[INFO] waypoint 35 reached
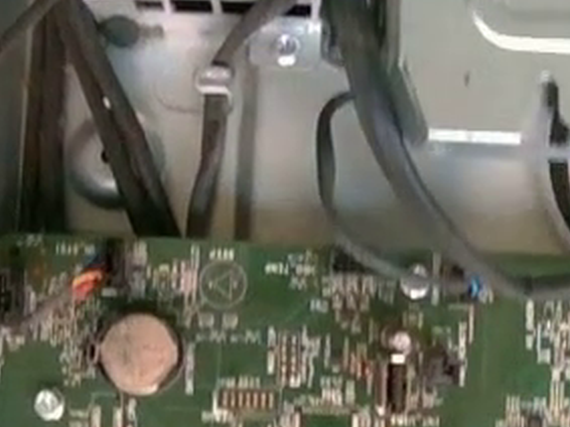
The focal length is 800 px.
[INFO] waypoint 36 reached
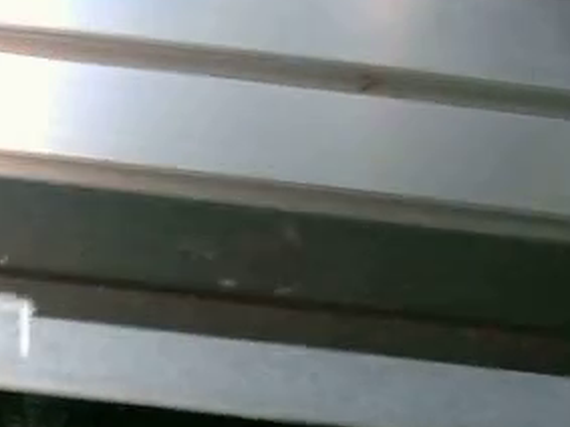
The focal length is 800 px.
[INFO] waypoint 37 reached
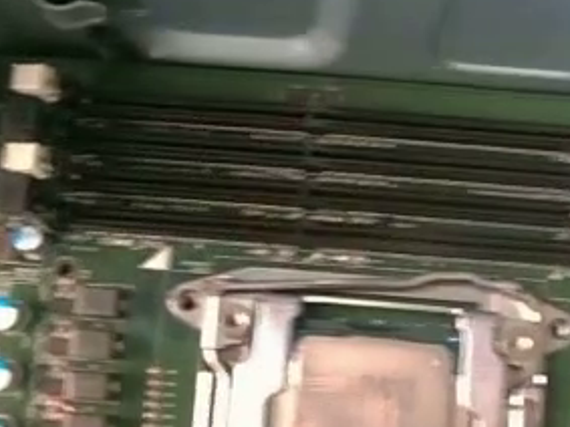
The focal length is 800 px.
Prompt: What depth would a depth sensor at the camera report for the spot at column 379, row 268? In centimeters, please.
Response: 20.2cm

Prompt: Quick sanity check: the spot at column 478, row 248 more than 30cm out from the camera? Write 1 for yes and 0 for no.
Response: 0

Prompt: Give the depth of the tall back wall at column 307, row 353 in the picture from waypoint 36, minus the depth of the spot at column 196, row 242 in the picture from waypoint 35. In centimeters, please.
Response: -14.2cm

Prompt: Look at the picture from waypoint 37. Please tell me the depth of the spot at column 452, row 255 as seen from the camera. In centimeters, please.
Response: 20.2cm

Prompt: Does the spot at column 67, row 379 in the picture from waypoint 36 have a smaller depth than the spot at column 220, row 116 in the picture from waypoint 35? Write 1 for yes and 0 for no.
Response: 1

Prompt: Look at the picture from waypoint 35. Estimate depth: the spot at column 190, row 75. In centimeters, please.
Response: 23.5cm

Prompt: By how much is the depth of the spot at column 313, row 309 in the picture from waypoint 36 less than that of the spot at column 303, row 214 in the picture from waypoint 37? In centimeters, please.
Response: 13.5cm

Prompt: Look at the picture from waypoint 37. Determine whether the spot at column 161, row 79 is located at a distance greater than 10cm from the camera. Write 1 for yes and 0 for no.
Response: 1

